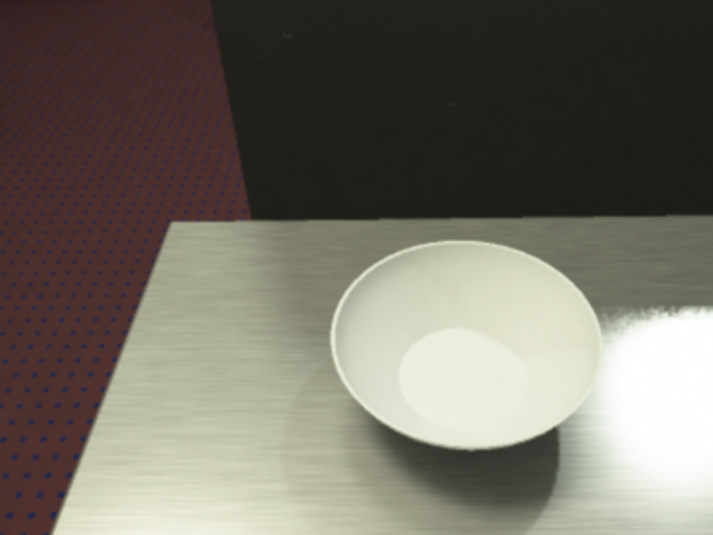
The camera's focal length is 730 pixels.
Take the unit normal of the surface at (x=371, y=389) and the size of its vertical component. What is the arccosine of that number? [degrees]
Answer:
Around 48 deg
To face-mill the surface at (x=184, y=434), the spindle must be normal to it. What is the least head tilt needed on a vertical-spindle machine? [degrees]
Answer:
Around 0 deg
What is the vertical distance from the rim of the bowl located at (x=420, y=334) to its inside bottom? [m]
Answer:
Around 0.025 m
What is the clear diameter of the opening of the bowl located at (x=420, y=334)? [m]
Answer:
Around 0.090 m
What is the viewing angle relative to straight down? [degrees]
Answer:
Around 47 deg
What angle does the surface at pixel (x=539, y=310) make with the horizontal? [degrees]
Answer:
Around 47 deg
